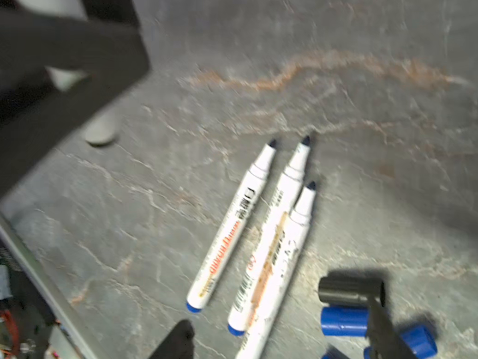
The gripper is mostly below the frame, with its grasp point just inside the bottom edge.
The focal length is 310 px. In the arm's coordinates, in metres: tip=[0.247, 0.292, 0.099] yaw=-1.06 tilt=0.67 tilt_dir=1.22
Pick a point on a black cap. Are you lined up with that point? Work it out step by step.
Black cap: at (351, 291)
Spot straight below the gripper: (352, 259)
Offset right in the image ≈ 0.003 m
Offset up in the image ≈ -0.013 m
Image right, in the arm's axes = (cos(yaw), sin(yaw)) = (cos(-1.06), sin(-1.06)) = (0.489, -0.872)
Image up, in the arm's axes = (-sin(yaw), cos(yaw)) = (0.872, 0.489)
Move = offset right × image right + offset up × image up = 0.003 × (0.489, -0.872) + (-0.013) × (0.872, 0.489) = (-0.010, -0.009) m
New position = tip + move = (0.247, 0.292) + (-0.010, -0.009) = (0.237, 0.283) m
Distance to move = √((-0.010)² + (-0.009)²) = 0.013 m
Lined up (within 0.02 m)? 0.013 < 0.02, so yes
